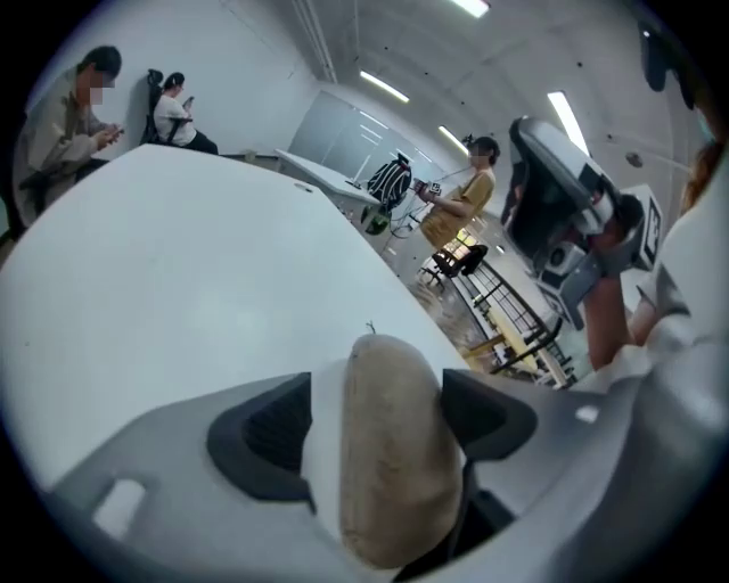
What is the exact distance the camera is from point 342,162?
3892 millimetres

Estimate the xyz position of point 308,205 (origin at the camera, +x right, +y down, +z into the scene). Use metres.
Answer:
(-0.163, -0.209, 0.394)

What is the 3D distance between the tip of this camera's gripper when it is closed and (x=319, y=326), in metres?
0.09

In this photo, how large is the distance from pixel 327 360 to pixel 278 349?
4.5 cm

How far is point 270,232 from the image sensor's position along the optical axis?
23.2cm

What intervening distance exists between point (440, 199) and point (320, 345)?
1086mm

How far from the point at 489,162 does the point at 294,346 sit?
1357mm

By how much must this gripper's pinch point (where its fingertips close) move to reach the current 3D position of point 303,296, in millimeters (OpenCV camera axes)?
(-87, -44, 77)

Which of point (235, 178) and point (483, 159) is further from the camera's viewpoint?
point (483, 159)

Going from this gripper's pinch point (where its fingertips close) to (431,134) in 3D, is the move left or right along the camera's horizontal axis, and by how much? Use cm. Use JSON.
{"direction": "right", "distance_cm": 153.6}

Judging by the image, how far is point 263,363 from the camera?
0.11 m

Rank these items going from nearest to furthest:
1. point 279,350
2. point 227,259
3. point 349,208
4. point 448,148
1. point 279,350
2. point 227,259
3. point 349,208
4. point 448,148

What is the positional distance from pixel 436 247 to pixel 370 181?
0.84 metres

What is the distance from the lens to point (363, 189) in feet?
4.48

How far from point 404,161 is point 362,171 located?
3630 mm

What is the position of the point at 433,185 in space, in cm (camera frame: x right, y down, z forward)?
(38.9, -66.6, 97.7)

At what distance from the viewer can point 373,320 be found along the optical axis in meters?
0.23

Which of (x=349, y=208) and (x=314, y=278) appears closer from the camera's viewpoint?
(x=314, y=278)

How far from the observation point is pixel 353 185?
3.911 ft

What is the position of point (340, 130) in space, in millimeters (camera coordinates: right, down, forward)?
(-834, -4019, 3411)

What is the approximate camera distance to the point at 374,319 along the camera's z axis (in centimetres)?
23.1

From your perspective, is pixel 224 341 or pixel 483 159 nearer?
pixel 224 341

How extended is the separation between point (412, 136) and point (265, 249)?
17.436 feet

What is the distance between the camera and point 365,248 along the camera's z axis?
38.8 cm

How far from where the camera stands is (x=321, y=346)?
0.16 m

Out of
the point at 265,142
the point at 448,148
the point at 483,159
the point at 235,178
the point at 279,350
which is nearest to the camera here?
the point at 279,350
